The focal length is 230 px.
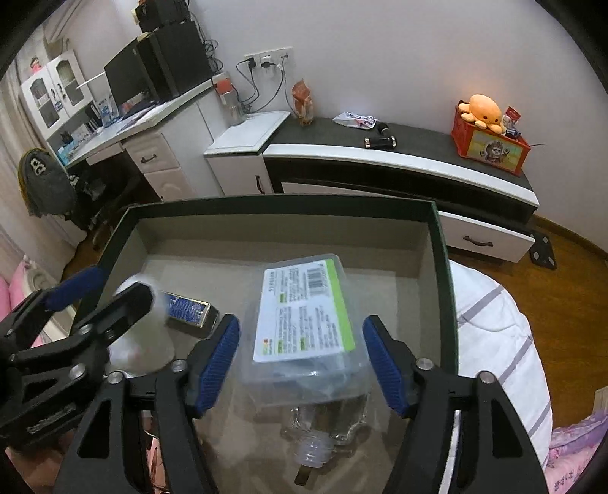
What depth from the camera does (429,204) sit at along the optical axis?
0.447 feet

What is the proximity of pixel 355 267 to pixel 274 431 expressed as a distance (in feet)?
0.443

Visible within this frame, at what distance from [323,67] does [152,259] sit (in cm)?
105.0

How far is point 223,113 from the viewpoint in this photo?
3.176 ft

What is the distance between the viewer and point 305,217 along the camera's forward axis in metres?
0.170

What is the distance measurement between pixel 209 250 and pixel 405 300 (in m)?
0.177

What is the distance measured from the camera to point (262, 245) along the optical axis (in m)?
0.201

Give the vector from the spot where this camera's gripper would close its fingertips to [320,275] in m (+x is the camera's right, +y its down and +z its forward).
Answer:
(0.011, -0.027, 0.010)

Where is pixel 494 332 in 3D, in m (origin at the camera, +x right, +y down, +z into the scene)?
(0.151, 0.056, 0.128)

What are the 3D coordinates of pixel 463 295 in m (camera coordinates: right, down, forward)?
(0.131, 0.028, 0.153)

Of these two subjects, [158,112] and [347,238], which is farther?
[158,112]

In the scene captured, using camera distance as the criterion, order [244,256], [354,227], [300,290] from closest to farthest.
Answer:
[300,290] < [354,227] < [244,256]

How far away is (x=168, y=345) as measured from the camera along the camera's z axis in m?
0.151

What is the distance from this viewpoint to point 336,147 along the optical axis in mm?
816

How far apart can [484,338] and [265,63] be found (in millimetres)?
1218

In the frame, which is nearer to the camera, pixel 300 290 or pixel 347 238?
pixel 300 290

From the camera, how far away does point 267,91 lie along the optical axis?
0.943 meters

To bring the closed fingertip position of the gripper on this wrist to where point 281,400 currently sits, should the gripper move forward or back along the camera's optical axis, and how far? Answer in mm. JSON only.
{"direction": "back", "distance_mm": 32}

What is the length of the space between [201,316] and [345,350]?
114 mm

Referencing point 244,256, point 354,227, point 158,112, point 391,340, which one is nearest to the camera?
point 391,340

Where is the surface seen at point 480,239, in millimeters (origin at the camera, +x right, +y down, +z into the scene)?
(758, -89, 763)

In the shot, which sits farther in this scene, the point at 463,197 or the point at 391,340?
the point at 463,197

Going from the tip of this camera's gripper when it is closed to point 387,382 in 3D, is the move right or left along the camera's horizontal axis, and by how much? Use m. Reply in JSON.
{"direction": "right", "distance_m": 0.033}

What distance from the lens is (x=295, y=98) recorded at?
2.817 feet

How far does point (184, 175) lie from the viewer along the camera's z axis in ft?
2.878

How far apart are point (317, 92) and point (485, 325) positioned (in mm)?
1133

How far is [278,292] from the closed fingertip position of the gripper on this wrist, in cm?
2.3
